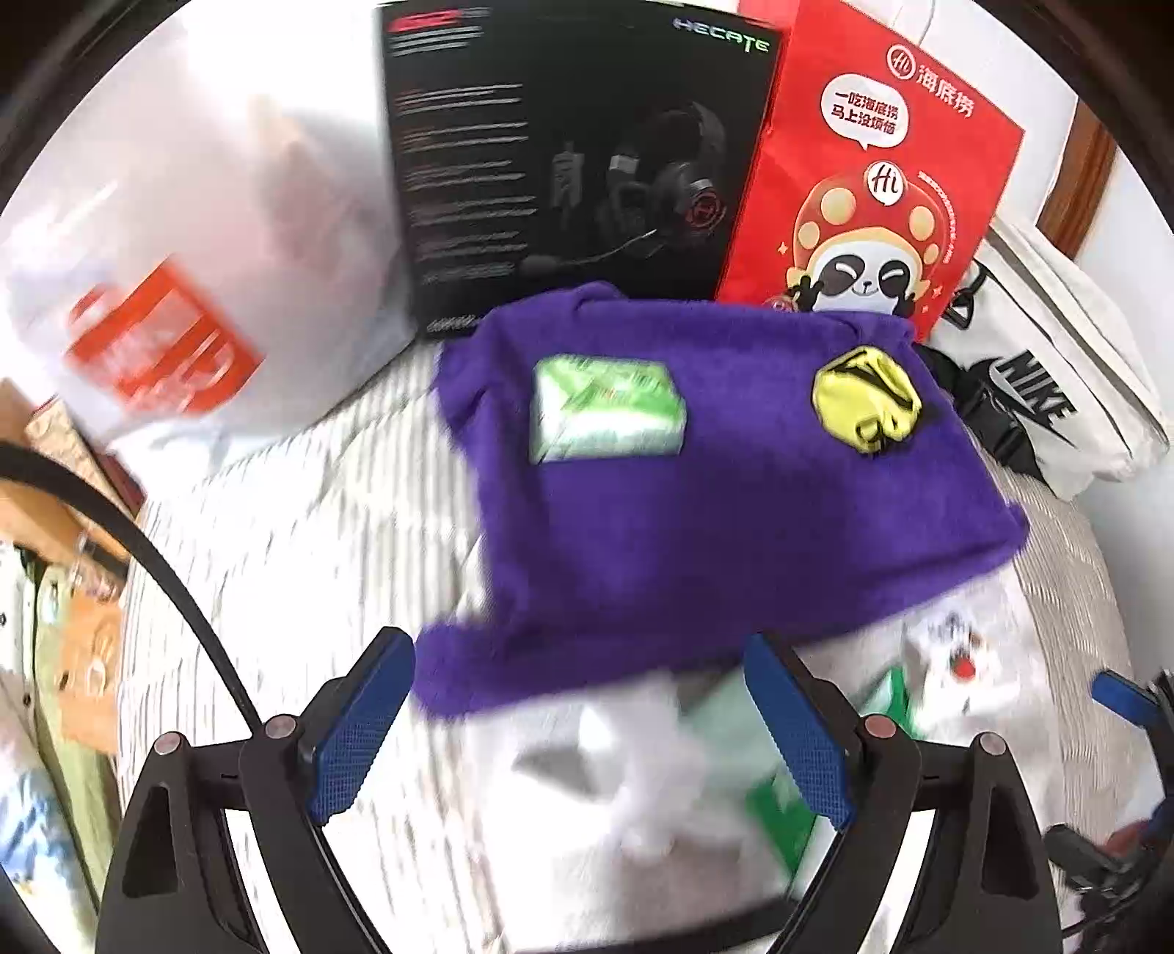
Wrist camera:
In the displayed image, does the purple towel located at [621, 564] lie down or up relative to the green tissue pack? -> Down.
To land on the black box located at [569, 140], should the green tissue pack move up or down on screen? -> Up.
